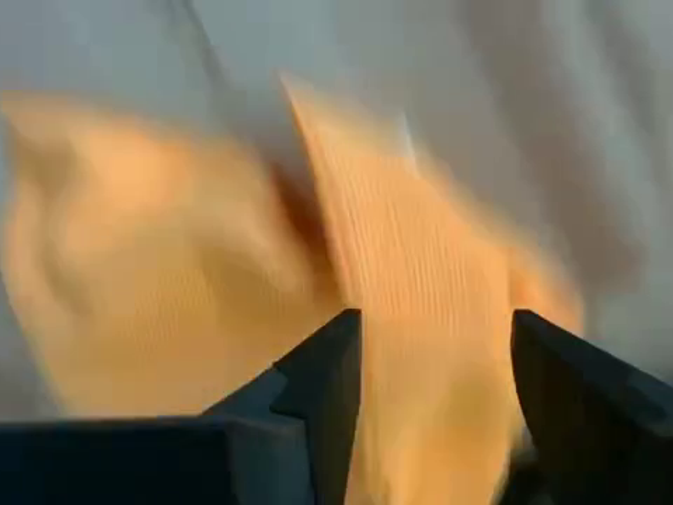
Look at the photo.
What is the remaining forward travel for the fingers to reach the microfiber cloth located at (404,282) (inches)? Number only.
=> 1.5
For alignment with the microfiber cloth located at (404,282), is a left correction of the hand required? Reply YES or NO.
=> YES
